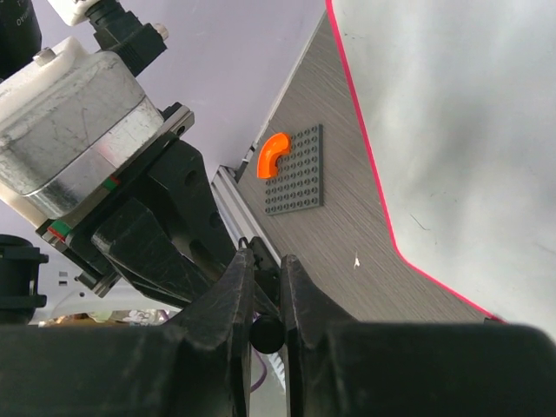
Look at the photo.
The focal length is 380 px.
**Estimate the true distance between the spot at pixel (343, 97) and the spot at pixel (309, 164).
(A) 0.209 meters (B) 0.058 meters (C) 0.110 meters**
C

**what is distance between the spot at pixel (362, 327) and the spot at pixel (286, 78)
(A) 1.251 meters (B) 2.240 meters (C) 0.390 meters (D) 0.699 meters**
D

**What's the camera's distance to the spot at pixel (309, 164)?
(A) 1.007 meters (B) 0.581 meters (C) 1.745 meters (D) 0.335 meters**
B

**How far does the spot at pixel (286, 78) lie from the point of view of this shot?
(A) 0.379 meters (B) 0.688 meters (C) 2.269 meters (D) 1.249 meters**
B

**The spot at pixel (250, 89) — depth?
(A) 0.334 meters (B) 0.726 meters (C) 1.580 meters**
B

**Please determine whether the spot at pixel (380, 281) is closer to the camera than the spot at pixel (186, 149).
(A) No (B) Yes**
A

**For this image, is the camera closer to the spot at pixel (343, 97) or not, when compared with the spot at pixel (362, 327)?
(A) Yes (B) No**
B

